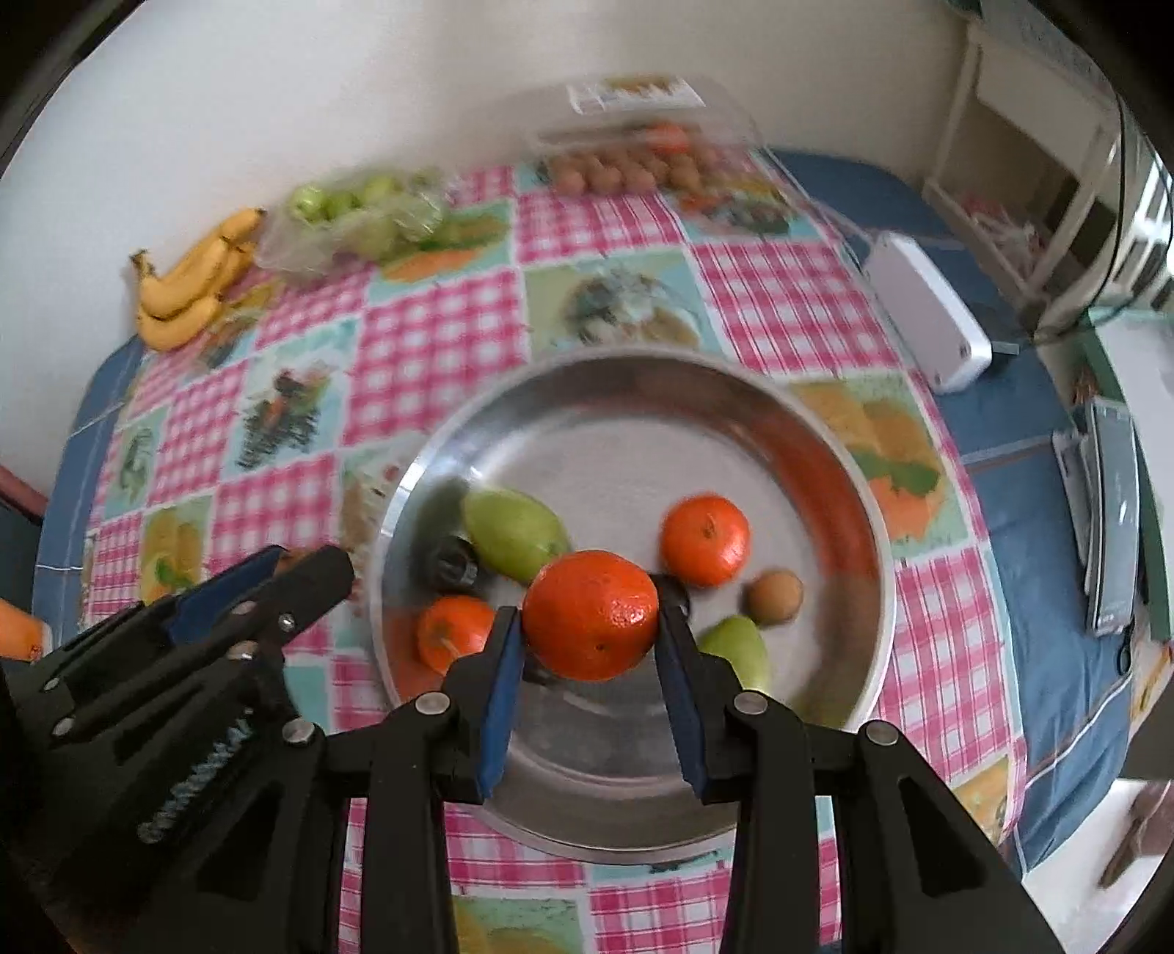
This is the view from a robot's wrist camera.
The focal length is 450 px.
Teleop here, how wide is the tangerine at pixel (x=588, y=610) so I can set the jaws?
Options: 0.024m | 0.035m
0.035m
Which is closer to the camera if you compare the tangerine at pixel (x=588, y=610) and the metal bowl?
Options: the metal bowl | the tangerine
the tangerine
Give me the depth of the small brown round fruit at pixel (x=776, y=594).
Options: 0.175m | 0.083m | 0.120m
0.175m
